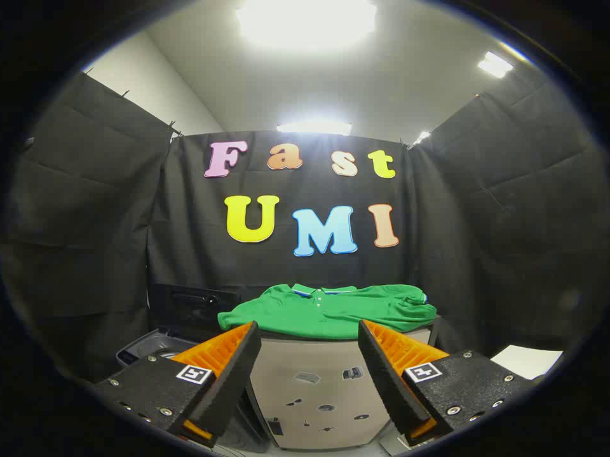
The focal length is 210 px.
Input: What is the true 3D distance from the spot at <311, 313> to the green polo shirt at pixel <333, 308> in centimetres? Return JSON.
Output: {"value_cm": 5.4}
Input: Taking depth into account, what's the distance between the spot at <239, 113> and the spot at <432, 237> in centimetres? Return JSON.
Output: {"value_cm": 299.6}
Input: Which object has the greater depth, the spot at <311, 313> or the dark panel at pixel <194, 308>? Return JSON.
Output: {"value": "dark panel at pixel <194, 308>"}
Input: For this image, determine the depth of the spot at <426, 169>. Report lengths in centimetres. Return JSON.
Output: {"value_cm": 112.4}
Input: What's the distance to the green polo shirt at pixel <333, 308> from the camera position in centimetres? Return JSON.
Output: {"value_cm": 39.5}
Input: which is deeper the spot at <239, 113> or the spot at <432, 237>
Return JSON.
Output: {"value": "spot at <239, 113>"}
Input: From the dark panel at pixel <194, 308>, how far is the spot at <184, 179> in centimetres? Return JSON.
Output: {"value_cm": 99.5}
Input: Out of the spot at <393, 160> and the spot at <267, 103>, which one is the farther away? Return JSON.
Output: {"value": "spot at <267, 103>"}
